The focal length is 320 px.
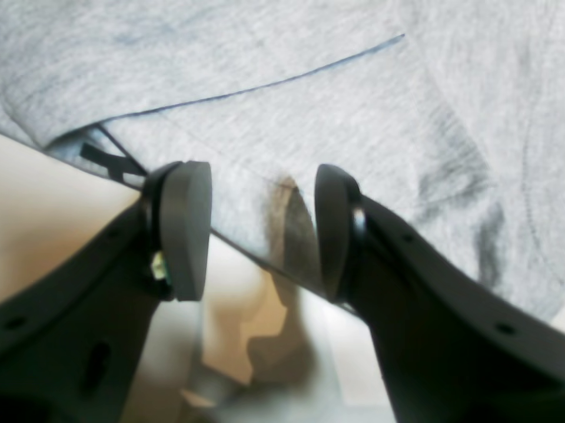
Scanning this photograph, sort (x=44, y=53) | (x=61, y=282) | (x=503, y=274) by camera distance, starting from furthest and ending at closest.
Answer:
(x=503, y=274), (x=44, y=53), (x=61, y=282)

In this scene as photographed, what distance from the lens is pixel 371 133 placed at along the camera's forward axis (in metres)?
0.141

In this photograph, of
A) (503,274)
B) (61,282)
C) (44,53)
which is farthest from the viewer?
(503,274)

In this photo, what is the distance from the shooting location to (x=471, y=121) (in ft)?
0.487

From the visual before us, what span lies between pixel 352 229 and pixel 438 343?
0.031m

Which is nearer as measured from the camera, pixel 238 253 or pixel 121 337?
pixel 121 337

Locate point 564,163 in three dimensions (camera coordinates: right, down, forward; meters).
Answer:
(0.127, -0.022, 0.154)

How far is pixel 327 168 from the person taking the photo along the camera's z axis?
0.329ft

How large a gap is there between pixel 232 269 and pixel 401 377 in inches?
2.91

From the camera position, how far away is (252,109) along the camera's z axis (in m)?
0.133

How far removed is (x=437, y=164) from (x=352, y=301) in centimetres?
8.1

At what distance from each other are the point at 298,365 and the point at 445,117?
0.123 m

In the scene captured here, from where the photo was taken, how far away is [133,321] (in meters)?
0.078

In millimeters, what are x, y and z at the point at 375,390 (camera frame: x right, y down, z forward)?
(38, 74, 136)

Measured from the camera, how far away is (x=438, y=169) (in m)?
0.143

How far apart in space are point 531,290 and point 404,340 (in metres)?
0.105

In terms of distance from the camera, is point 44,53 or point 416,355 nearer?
point 416,355

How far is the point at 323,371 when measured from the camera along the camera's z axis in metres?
0.133

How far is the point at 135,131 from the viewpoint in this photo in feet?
0.381

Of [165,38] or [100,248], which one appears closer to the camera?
[100,248]

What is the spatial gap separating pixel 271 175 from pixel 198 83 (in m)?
0.047

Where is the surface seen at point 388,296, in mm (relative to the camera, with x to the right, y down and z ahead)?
(25, 20, 78)

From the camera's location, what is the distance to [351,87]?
14.1cm
